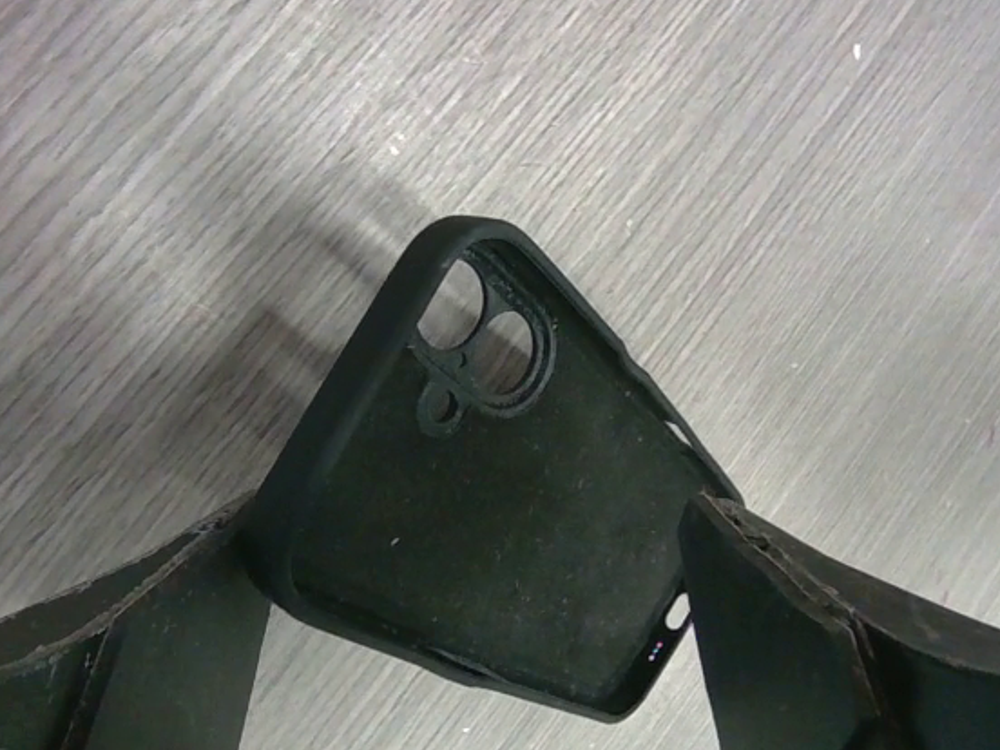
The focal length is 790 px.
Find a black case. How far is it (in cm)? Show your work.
Pixel: (491, 500)
Opposite edges: (406, 660), (613, 335)
Size in the image = sqrt((613 - 406)^2 + (660 - 335)^2) = 385 px
Real size ≈ 7.7 cm
Distance from the camera = focal length * real size / size in the image = 790 * 7.7 / 385 = 15.8 cm
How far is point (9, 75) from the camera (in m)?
0.125
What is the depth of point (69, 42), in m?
0.128
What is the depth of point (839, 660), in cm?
8.4
